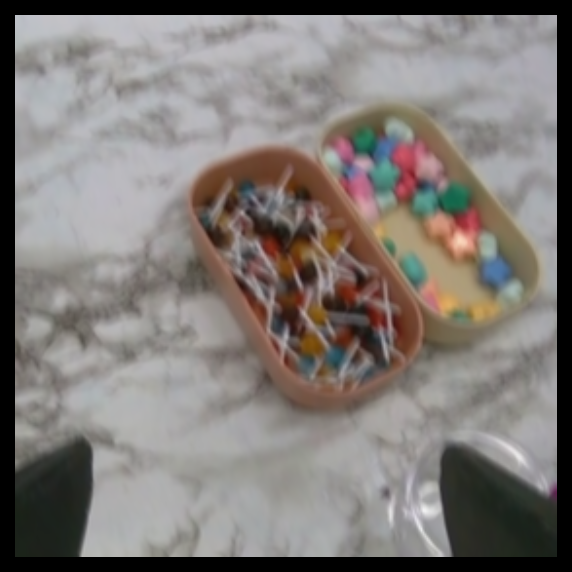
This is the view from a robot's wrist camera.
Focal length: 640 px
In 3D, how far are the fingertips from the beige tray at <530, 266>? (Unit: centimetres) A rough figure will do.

Roughly 36 cm.

